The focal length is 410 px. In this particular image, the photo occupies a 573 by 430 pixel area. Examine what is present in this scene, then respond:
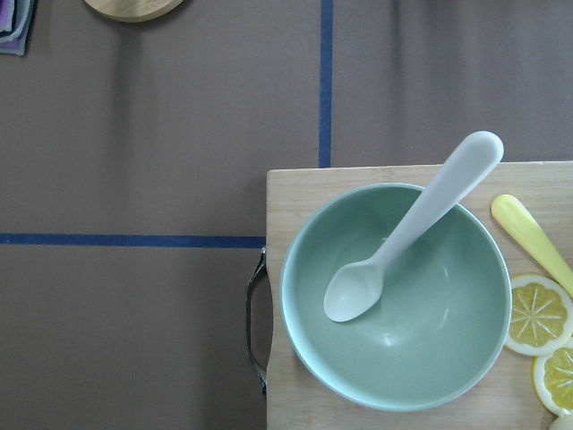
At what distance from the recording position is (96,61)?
1.247 feet

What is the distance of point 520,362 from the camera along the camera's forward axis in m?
0.303

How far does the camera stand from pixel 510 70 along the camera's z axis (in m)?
0.333

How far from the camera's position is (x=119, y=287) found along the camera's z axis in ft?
1.183

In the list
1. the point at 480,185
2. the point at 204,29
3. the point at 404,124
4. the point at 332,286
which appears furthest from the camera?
the point at 204,29

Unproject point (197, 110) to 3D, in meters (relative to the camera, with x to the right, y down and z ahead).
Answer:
(-0.079, -0.091, 0.364)

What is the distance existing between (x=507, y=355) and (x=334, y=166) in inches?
7.62

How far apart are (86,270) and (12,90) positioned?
187 millimetres

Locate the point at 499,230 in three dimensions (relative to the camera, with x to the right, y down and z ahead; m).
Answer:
(0.159, 0.013, 0.312)

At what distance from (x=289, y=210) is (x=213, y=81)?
13.5 centimetres

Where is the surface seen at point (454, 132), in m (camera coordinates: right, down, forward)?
(0.135, -0.066, 0.335)

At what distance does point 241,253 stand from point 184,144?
108mm

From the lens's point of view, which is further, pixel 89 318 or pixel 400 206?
pixel 89 318

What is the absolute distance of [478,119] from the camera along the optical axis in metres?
0.333

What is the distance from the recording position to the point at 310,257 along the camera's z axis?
27.8cm

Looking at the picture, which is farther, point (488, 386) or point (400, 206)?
point (488, 386)

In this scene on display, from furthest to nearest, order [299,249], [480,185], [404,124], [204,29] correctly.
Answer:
1. [204,29]
2. [404,124]
3. [480,185]
4. [299,249]

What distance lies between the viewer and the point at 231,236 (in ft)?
1.153

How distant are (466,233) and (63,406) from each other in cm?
35.7

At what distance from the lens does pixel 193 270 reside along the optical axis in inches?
13.92

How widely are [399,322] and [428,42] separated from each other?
0.228 meters

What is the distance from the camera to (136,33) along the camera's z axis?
1.237 ft

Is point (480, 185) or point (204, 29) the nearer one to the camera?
point (480, 185)
